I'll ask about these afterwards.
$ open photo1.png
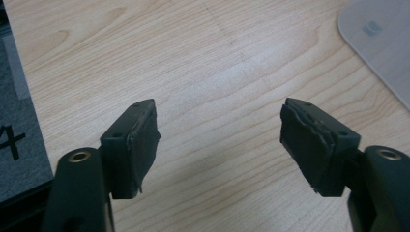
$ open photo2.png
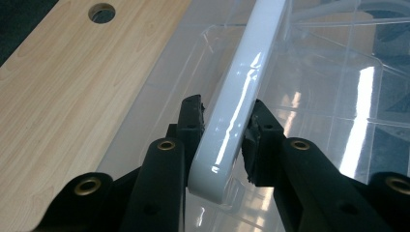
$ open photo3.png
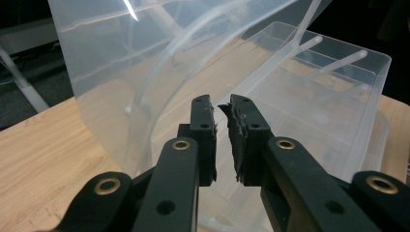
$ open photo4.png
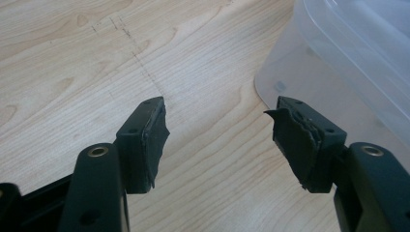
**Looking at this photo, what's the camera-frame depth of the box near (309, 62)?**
About 13.8 centimeters.

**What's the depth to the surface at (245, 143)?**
About 19.6 centimeters.

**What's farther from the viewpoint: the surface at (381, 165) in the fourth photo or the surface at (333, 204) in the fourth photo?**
The surface at (333, 204) in the fourth photo.

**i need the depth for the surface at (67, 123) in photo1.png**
About 14.6 centimeters.

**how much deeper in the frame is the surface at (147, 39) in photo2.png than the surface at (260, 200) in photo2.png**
About 7.6 centimeters.

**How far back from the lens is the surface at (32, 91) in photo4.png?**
About 18.9 centimeters.

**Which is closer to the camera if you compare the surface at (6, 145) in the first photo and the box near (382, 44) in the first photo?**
The box near (382, 44) in the first photo.

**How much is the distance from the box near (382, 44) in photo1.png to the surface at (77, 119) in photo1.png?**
About 23.6 centimeters.

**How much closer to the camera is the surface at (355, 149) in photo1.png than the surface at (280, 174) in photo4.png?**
12.2 centimeters.

